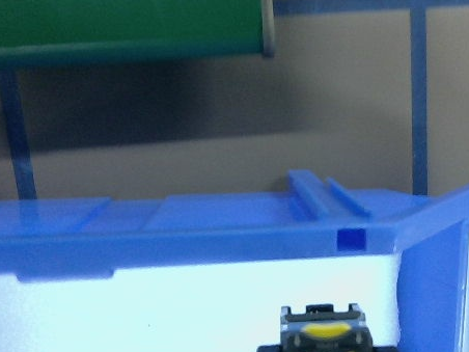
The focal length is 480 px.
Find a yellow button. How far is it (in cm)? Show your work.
Position in the image: (318, 329)
Endpoints: (302, 331), (350, 330)
Size in pixels = sqrt((350 - 302)^2 + (331 - 330)^2) = 48 px
Physical size ≈ 1.6 cm
Depth = focal length * physical size / size in pixels = 480 * 1.6 / 48 = 16.0 cm
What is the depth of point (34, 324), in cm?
27.1
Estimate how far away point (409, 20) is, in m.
0.288
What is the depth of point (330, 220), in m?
0.167
